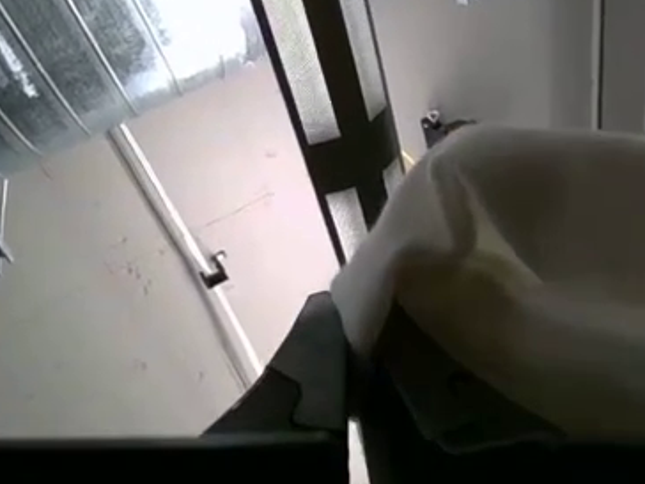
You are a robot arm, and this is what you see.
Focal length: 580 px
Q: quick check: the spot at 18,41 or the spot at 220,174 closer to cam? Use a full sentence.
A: From the camera's viewpoint, the closer of the spot at 18,41 and the spot at 220,174 is the spot at 18,41.
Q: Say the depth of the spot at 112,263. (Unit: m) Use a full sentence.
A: The distance between the camera and the spot at 112,263 comes out to 1.61 metres.
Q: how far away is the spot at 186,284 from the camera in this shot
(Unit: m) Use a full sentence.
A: From where the picture was taken, the spot at 186,284 is about 1.75 metres away.
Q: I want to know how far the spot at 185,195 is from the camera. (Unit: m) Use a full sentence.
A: From the lens, the spot at 185,195 is about 1.64 metres away.
